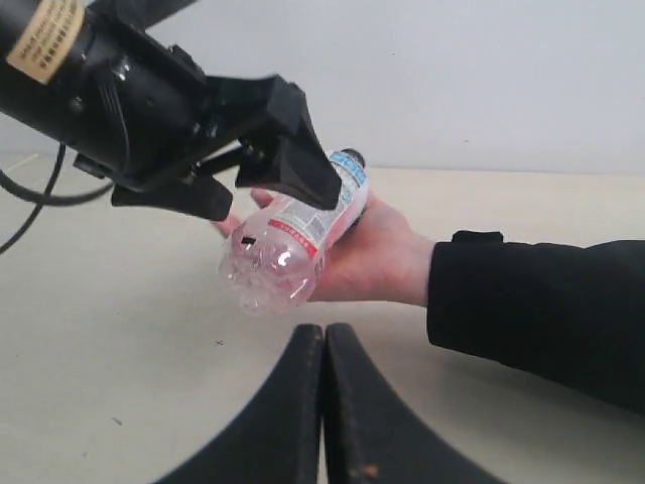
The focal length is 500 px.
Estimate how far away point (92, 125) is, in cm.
22.9
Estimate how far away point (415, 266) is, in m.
0.33
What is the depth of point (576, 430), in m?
0.35
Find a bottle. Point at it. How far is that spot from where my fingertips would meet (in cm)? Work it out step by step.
Where the fingertips would meet: at (318, 355), depth ~ 12.0 cm
Bottle: at (292, 248), depth ~ 30.0 cm
Forward = object depth - fingertip depth = 30.0 - 12.0 = 18.0 cm
Right of the fingertips ~ -1.6 cm
Down from the fingertips ~ -1.7 cm
Total distance = sqrt(forward**2 + right**2 + down**2) = sqrt(18.0**2 + (-1.6)**2 + (-1.7)**2) = 18.2 cm
